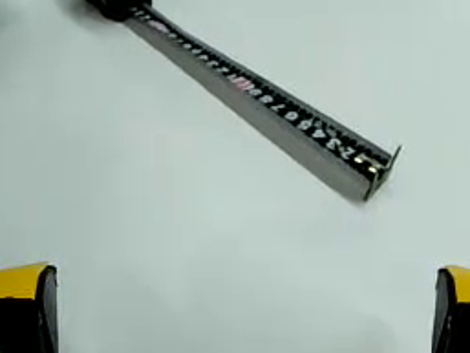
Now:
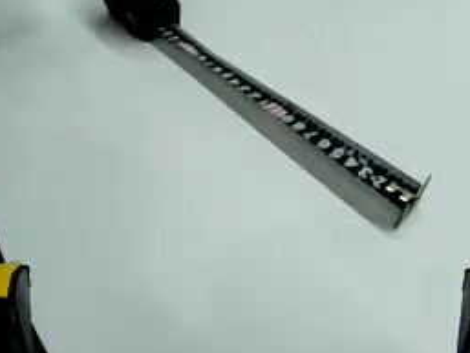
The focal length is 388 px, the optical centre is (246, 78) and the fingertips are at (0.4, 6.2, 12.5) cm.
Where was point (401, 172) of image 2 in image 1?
[369, 143]
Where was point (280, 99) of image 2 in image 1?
[248, 73]
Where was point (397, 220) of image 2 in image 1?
[367, 191]
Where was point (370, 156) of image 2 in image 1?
[338, 127]
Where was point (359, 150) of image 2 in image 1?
[327, 122]
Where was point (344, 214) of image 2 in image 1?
[315, 189]
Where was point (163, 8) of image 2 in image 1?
out of view
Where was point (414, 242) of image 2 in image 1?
[385, 216]
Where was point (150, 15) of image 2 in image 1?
out of view
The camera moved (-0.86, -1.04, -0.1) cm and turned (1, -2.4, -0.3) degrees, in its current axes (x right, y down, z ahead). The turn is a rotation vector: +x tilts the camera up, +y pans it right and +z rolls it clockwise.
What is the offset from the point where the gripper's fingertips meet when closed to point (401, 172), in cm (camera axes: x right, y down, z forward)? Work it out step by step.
In image 1: (369, 143)
Lens distortion: too large to triangulate
Estimated depth: about 18.8 cm
Right of the camera: about 8.1 cm
Down from the camera: about 4.9 cm
Offset = (right, down, depth) - fingertips = (8.1, 4.9, 18.8) - (0.4, 6.2, 12.5) = (7.7, -1.3, 6.3) cm
If I closed now, would that point be between the fingertips? no
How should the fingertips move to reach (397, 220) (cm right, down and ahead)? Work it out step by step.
In image 1: (367, 191)
Lens distortion: too large to triangulate
Estimated depth: about 17.6 cm
Right of the camera: about 7.6 cm
Down from the camera: about 7.2 cm
Offset = (right, down, depth) - fingertips = (7.6, 7.2, 17.6) - (0.4, 6.2, 12.5) = (7.2, 1.0, 5.1) cm
If I closed now, would that point be between the fingertips? no
